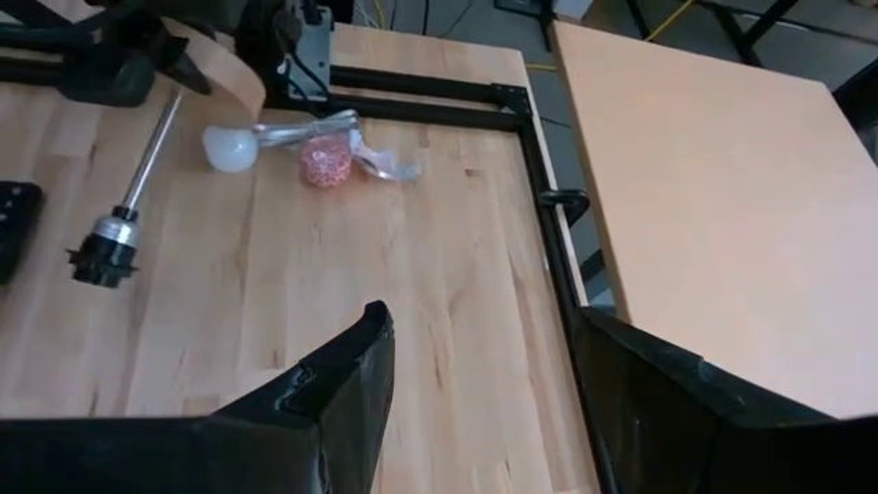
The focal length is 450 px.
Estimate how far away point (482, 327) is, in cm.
51.4
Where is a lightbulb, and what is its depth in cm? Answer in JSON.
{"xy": [231, 146], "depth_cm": 48.0}
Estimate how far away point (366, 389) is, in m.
0.080
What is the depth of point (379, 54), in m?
0.677
